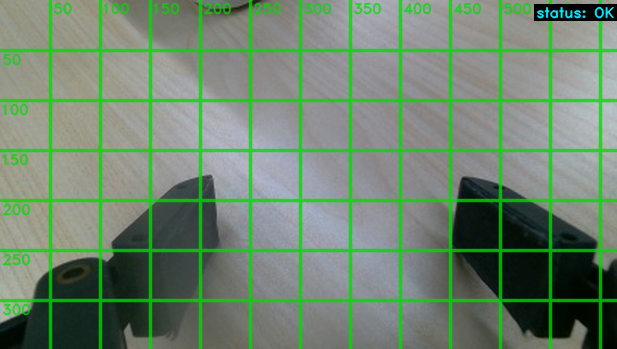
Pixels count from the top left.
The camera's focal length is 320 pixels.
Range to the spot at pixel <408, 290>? 0.097 m
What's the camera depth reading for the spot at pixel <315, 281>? 0.098 m
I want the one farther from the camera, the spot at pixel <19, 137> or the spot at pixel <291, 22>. the spot at pixel <291, 22>
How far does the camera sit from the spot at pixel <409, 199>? 0.111 m
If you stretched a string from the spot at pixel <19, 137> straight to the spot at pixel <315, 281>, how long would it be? 0.125 m
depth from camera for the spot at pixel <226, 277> 0.098 m
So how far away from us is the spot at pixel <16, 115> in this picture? 0.126 m
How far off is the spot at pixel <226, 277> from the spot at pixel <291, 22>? 0.119 m
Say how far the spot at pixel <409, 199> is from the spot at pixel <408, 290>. 0.030 m
